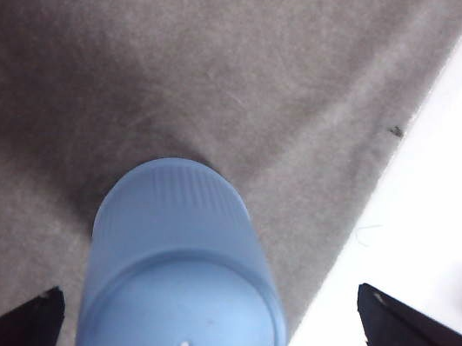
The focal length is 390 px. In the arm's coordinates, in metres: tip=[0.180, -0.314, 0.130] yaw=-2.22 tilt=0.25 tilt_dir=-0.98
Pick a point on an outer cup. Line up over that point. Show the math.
Outer cup: at (183, 329)
Spot straight below the gripper: (214, 296)
Error right in the picture ≈ -0.010 m
Error up in the picture ≈ -0.001 m
Picture right, in the arm's axes = (cos(yaw), sin(yaw)) = (cos(-2.22), sin(-2.22)) = (-0.605, -0.797)
Picture up, in the arm's axes = (-sin(yaw), cos(yaw)) = (0.797, -0.605)
Move = error right · picture right + error up · picture up = -0.010 · (-0.605, -0.797) + (-0.001) · (0.797, -0.605) = (0.005, 0.009) m
Goal = tip + move = (0.180, -0.314) + (0.005, 0.009) = (0.185, -0.305) m
Distance to move = √(0.005² + 0.009²) = 0.010 m
Lined up before moving (within 0.02 m)? 0.010 < 0.02, so yes
